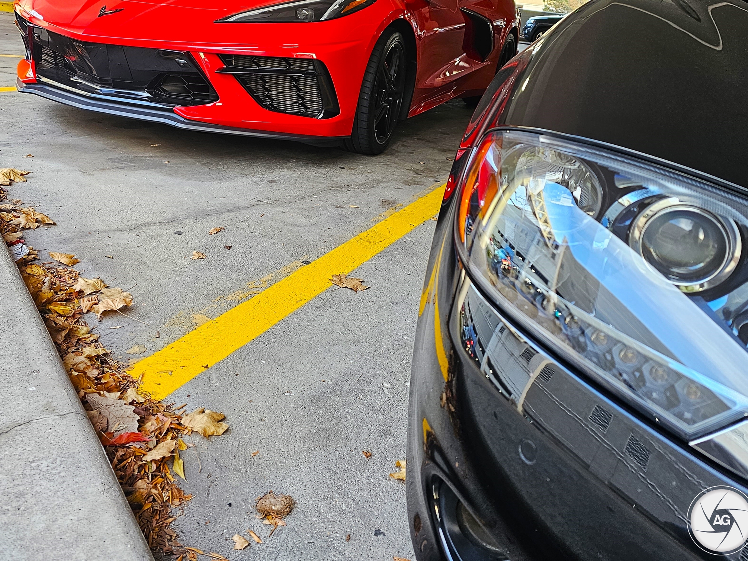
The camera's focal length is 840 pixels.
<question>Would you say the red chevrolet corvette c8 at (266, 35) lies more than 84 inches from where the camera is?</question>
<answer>yes</answer>
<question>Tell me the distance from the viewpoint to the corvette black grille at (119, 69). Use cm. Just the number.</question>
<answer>450.2</answer>
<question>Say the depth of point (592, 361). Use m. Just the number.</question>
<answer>1.816</answer>
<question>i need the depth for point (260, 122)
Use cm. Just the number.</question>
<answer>453.5</answer>
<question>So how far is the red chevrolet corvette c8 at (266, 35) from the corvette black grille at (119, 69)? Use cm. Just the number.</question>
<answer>83.0</answer>
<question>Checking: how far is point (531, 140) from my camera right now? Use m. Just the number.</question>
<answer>1.977</answer>
